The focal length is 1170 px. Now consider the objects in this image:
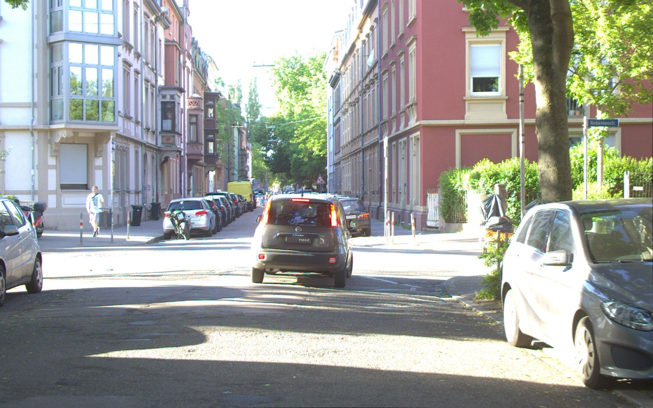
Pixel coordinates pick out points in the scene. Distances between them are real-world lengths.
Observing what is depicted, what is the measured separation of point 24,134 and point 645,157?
75.9ft

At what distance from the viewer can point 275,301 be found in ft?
54.2

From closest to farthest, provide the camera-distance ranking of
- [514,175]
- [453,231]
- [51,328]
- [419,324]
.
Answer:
[51,328] → [419,324] → [514,175] → [453,231]

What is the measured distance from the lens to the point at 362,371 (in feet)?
33.2

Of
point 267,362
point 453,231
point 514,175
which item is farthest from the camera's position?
point 453,231

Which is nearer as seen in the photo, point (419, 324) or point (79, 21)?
point (419, 324)

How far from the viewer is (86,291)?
1839 cm

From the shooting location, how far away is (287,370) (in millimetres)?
10039

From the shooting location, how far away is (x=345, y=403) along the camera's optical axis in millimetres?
8638

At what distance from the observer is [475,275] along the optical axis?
921 inches

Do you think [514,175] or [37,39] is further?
[37,39]

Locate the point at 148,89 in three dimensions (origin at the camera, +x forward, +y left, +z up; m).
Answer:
(56.74, 8.55, 5.36)

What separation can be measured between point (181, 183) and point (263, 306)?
5918 centimetres

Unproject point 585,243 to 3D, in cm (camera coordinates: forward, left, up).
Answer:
(1056, -236, -39)

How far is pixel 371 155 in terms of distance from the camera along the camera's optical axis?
73382 mm

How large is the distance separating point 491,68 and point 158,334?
1235 inches

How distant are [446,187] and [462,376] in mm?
32591

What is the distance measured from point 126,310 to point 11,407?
6.97 metres

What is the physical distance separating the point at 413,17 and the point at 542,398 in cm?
4166

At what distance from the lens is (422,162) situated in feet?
151

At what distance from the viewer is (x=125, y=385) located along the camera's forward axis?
9.06 metres

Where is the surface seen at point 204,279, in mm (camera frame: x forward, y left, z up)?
(20619, 2111, -1406)

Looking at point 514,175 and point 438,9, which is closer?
point 514,175
